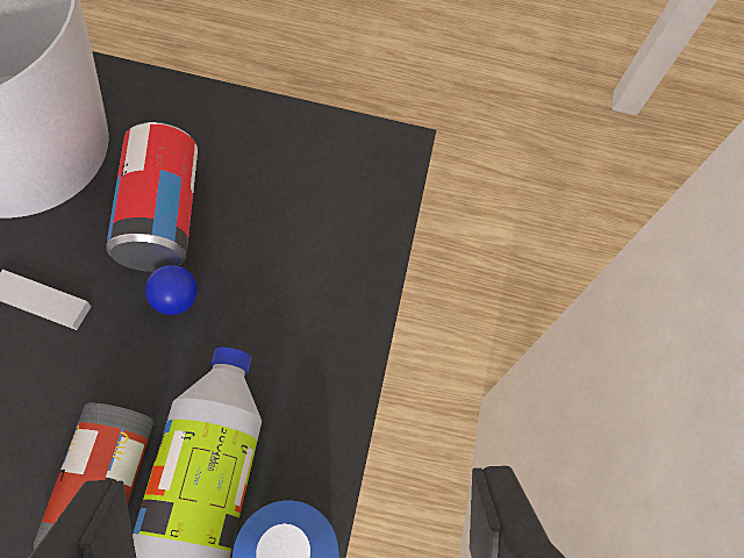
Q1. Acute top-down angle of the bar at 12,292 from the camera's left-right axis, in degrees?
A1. 20°.

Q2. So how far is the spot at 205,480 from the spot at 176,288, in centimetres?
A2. 16.7 cm.

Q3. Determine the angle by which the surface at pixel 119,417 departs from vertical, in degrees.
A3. 71°.

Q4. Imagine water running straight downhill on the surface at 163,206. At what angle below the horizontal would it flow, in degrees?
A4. 30°.

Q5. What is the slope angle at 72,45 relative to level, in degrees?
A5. 84°.

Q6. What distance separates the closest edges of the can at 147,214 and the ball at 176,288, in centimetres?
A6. 0.4 cm.

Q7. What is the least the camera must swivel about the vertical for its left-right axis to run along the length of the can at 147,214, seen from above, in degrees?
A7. 88°.

